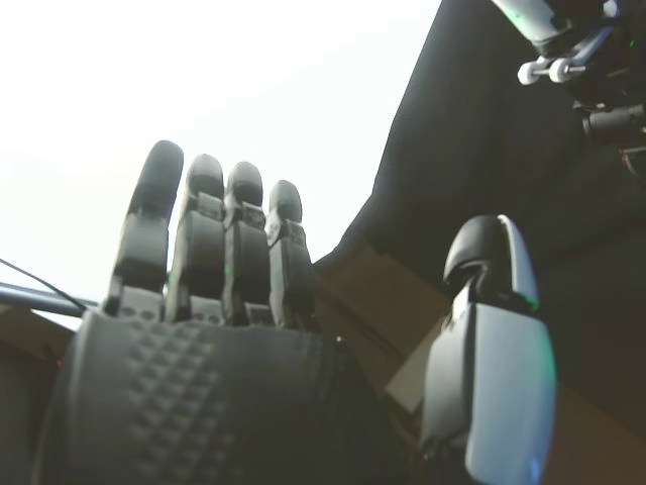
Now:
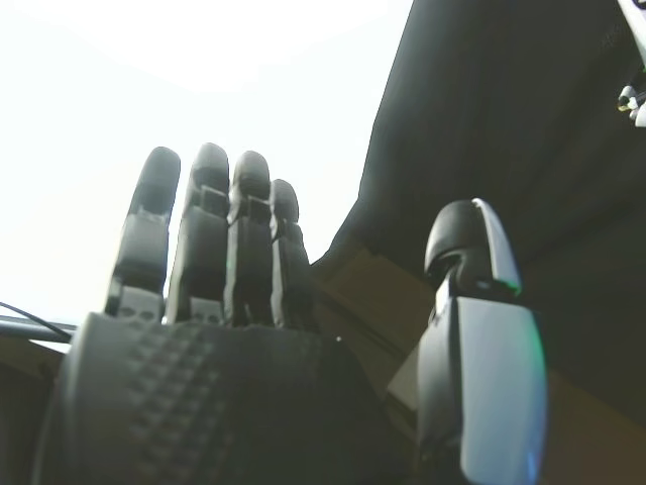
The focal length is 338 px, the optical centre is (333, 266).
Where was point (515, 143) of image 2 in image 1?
[527, 153]
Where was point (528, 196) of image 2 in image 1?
[537, 206]
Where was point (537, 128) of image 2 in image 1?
[550, 140]
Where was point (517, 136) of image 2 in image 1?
[530, 147]
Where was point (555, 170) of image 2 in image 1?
[566, 181]
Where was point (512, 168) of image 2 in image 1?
[523, 177]
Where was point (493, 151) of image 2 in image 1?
[505, 159]
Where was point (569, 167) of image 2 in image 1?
[580, 179]
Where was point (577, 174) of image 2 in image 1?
[587, 186]
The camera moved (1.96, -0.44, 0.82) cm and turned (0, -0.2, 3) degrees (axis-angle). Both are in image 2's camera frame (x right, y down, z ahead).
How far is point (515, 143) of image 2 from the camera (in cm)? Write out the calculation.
In image 1: (527, 153)
Lens distortion: small
Corrected for the turn = (527, 153) rotated by (0, 0.2, -3) degrees = (522, 143)
Shift in x = 522 - 515 = 7 px, too small to triangulate
Estimated depth ≈ 59.9 cm
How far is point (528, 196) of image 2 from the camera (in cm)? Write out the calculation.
In image 1: (537, 206)
Lens distortion: small
Corrected for the turn = (537, 206) rotated by (0, 0.2, -3) degrees = (535, 195)
Shift in x = 535 - 528 = 7 px, too small to triangulate
Estimated depth ≈ 63.4 cm
